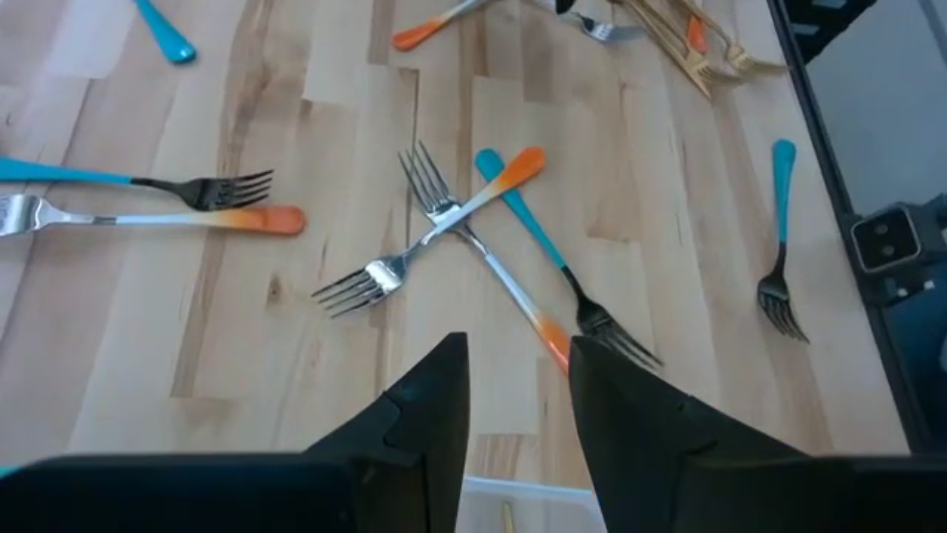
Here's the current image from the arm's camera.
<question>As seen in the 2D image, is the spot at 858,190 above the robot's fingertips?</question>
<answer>Yes.</answer>
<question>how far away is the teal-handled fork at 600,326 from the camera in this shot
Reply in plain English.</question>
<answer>It's roughly 33.2 cm from the lens.</answer>
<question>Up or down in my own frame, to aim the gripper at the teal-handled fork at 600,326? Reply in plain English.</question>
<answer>To aim directly at the teal-handled fork at 600,326, the end effector must shift, in its own frame, down.</answer>
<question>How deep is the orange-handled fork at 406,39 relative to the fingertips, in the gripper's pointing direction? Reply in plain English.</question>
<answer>34.7 cm or so.</answer>
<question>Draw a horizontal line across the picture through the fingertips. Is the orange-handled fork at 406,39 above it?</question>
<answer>Yes.</answer>
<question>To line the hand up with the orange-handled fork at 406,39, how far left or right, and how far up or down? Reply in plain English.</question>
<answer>The move is 7.2 cm to the left and 10.2 cm up.</answer>
